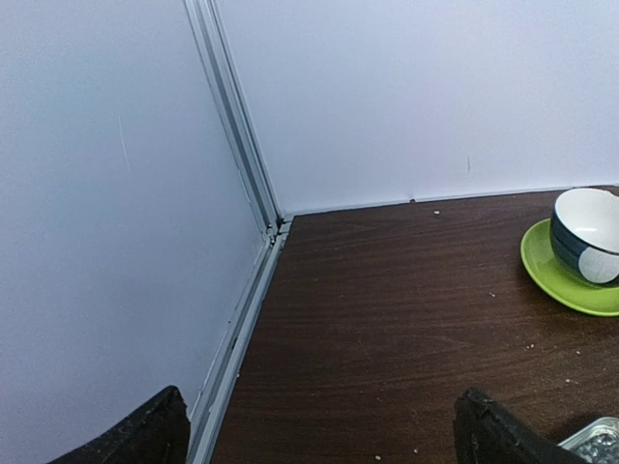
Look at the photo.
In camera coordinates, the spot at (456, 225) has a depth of 0.380 m.
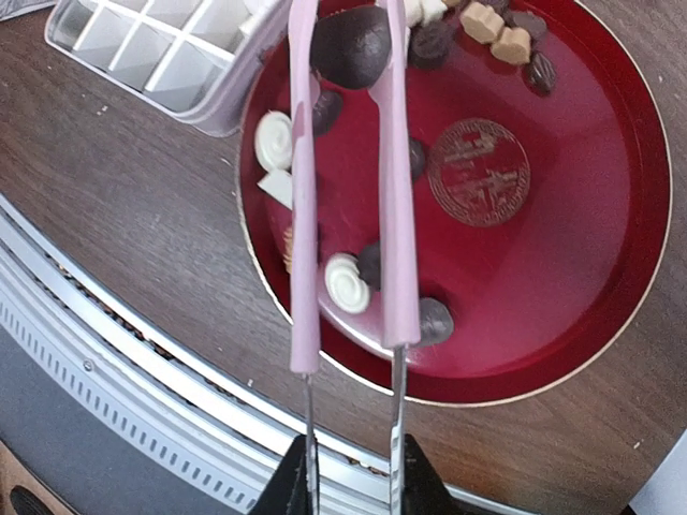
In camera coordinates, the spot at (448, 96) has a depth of 0.216 m.
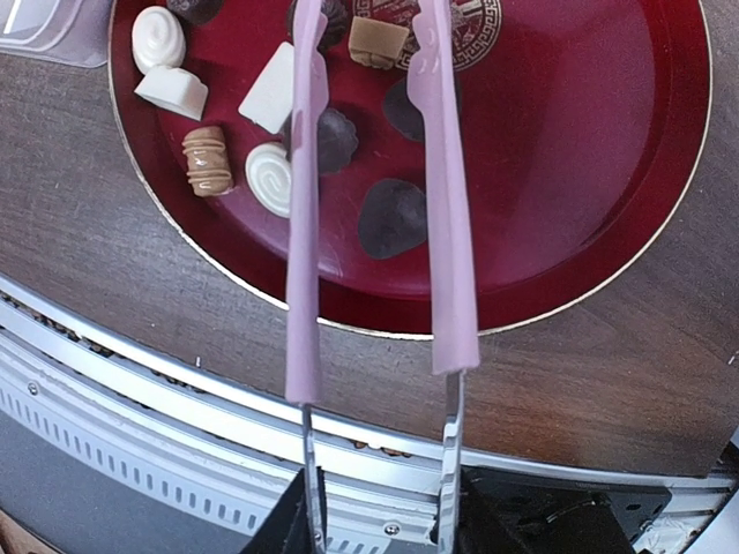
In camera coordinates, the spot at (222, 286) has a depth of 0.190 m.
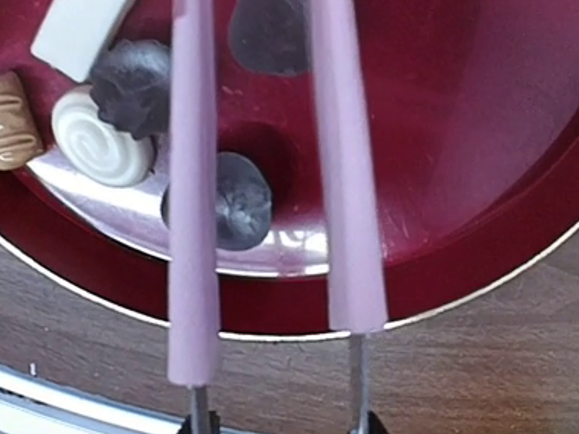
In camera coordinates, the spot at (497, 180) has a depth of 0.172 m.
